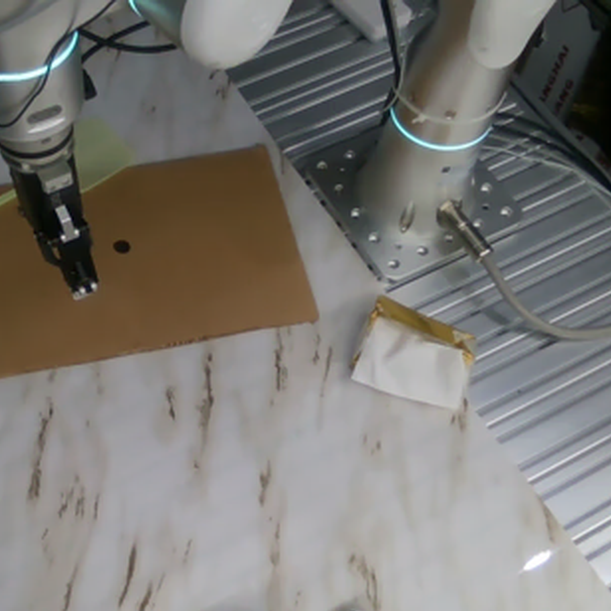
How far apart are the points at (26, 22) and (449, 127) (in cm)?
57.9
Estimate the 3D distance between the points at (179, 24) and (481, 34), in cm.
42.4
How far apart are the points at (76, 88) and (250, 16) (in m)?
0.175
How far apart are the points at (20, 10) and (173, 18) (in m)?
0.106
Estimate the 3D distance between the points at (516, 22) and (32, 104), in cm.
51.4
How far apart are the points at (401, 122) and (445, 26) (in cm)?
14.9
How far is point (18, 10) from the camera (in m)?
0.635
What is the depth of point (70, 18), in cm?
68.5
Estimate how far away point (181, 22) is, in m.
0.631
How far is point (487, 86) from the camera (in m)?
1.006
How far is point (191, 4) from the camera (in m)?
0.618
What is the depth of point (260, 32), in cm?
65.8
